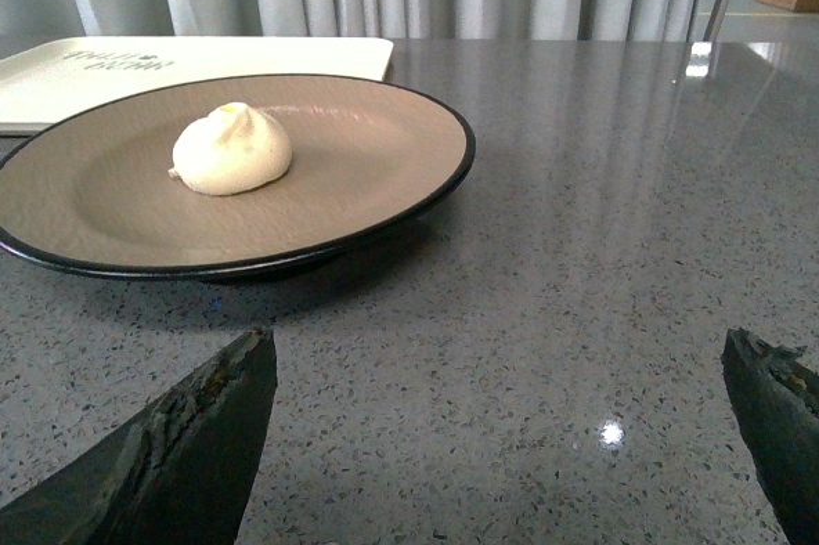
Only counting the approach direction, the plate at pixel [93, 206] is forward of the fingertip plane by 15 centimetres.
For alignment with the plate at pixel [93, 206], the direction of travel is left.
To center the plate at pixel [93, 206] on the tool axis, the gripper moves 17 centimetres to the left and 5 centimetres down.
